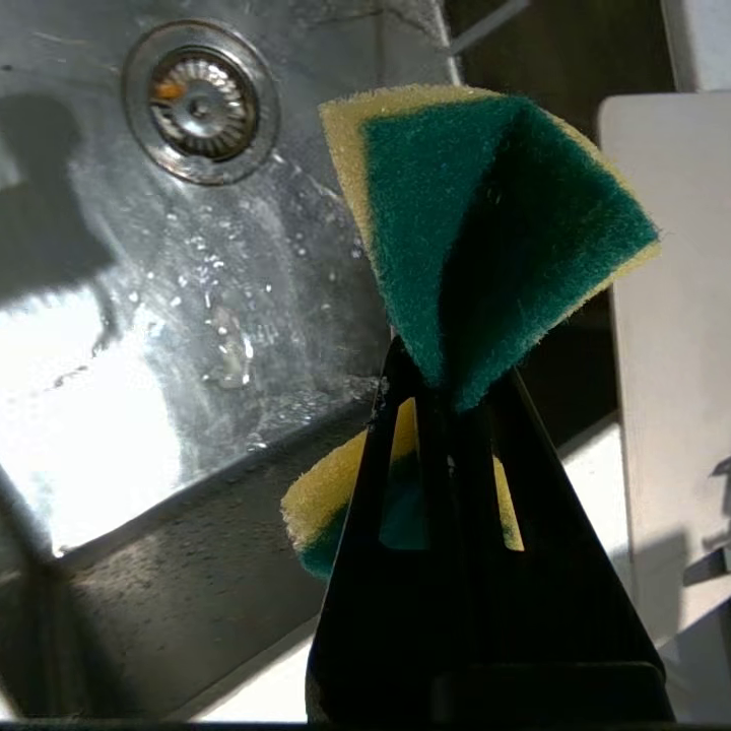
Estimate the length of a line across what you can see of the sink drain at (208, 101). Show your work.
Actual span: about 11.3 cm
Endpoints: (127, 113), (274, 92)
Span in the image = sqrt((274 - 127)^2 + (113 - 92)^2) = 148 px
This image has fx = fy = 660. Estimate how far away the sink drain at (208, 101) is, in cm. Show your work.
Depth = focal length * actual span / span in the image = 660 * 11.3 / 148 = 50.4 cm
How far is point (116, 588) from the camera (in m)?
0.422
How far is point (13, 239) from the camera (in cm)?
43.3
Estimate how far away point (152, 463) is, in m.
0.487
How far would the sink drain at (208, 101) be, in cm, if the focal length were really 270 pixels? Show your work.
Depth = focal length * actual span / span in the image = 270 * 11.3 / 148 = 20.6 cm
